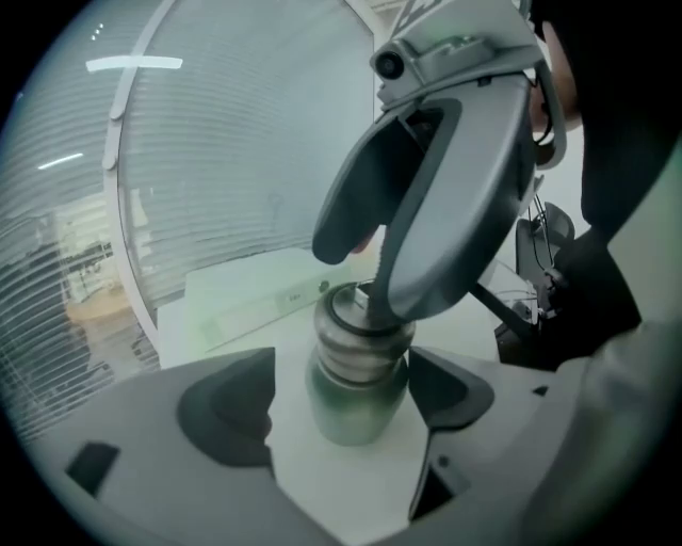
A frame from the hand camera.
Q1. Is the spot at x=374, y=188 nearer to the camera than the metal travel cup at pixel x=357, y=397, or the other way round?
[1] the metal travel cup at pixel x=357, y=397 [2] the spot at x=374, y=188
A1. 1

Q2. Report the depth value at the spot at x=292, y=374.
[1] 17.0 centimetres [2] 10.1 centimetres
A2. 1

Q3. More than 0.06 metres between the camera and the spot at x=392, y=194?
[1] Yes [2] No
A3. 1

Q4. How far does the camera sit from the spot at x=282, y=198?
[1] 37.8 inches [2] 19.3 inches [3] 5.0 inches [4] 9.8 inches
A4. 2

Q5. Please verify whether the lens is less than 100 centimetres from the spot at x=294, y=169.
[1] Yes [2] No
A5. 1

